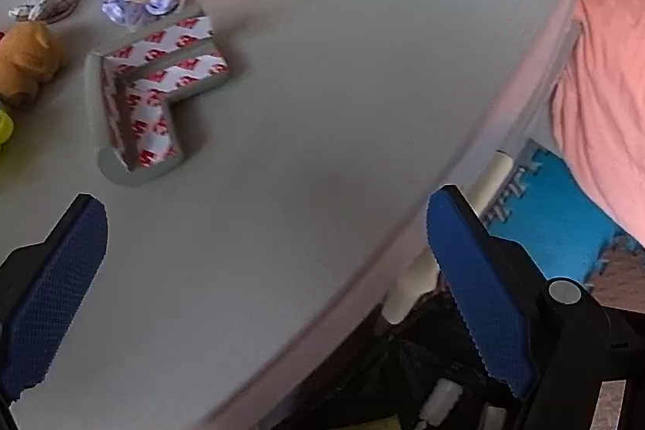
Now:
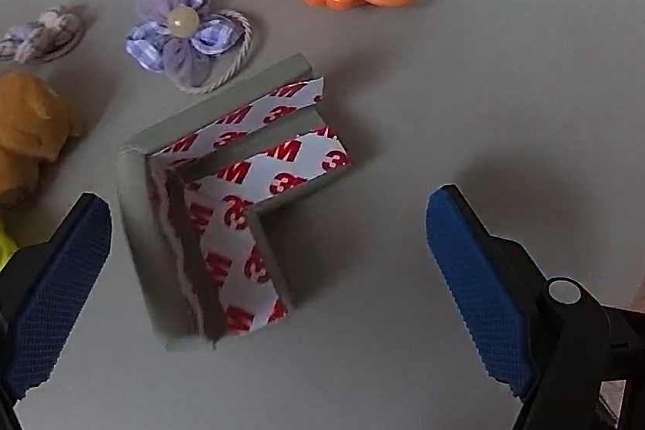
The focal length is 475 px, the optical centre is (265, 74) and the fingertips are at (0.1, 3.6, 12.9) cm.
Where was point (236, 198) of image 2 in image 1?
[155, 90]
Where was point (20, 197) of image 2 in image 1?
[24, 101]
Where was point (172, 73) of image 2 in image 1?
[130, 25]
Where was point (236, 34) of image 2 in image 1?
[174, 1]
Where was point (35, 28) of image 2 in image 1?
out of view
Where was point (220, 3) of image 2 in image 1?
out of view
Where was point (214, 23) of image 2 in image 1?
out of view
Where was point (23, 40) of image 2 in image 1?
[34, 5]
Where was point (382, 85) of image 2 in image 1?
[262, 34]
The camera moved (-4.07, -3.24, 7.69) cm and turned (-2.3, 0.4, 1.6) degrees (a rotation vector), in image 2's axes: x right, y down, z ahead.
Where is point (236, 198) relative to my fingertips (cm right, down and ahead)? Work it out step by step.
Same point in image 1: (155, 90)
Lens distortion: small
With the camera's turn undone = (155, 90) rotated by (2.3, -0.4, -1.6) degrees = (152, 74)
Shift in y = 74 - 198 = -124 px
Pixels from centre = 74 - 74 = 0 px
Depth = (focal length × move down - pixels from centre × move ahead) / shift = (475 × (-3.24) - 0 × 7.69) / (-124) = (-1539 - 0) / (-124) = -1539 / (-124) = 12.4 cm
Right of the camera = (x - centre x) × depth / focal length = (236 - 265) × 12.4 / 475 = -0.8 cm
Down from the camera = (y - centre y) × depth / focal length = (198 - 74) × 12.4 / 475 = 3.2 cm
Offset = (right, down, depth) - fingertips = (-0.8, 3.2, 12.4) - (0.1, 3.6, 12.9) = (-0.9, -0.4, -0.5) cm
Between the fingers? yes
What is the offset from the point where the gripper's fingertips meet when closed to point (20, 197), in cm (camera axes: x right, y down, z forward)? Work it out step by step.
Same point in image 1: (24, 101)
Lens distortion: too large to triangulate
Depth ≈ 13.8 cm
Right of the camera ≈ -8.1 cm
Down from the camera ≈ 4.1 cm
Offset = (right, down, depth) - fingertips = (-8.1, 4.1, 13.8) - (0.1, 3.6, 12.9) = (-8.2, 0.5, 0.9) cm
Between the fingers? no
